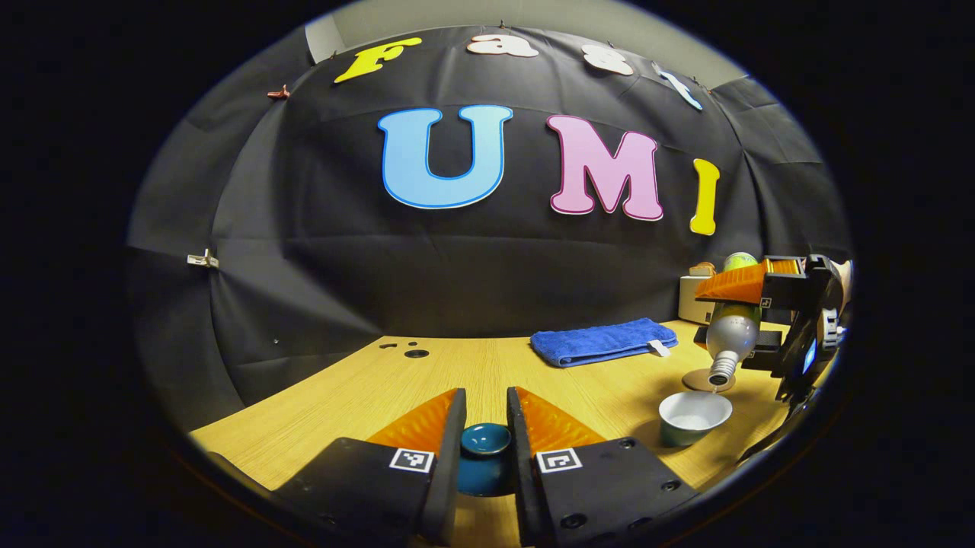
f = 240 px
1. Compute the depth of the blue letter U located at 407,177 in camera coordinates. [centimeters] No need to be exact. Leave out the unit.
49
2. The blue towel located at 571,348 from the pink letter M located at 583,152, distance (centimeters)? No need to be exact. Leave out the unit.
53
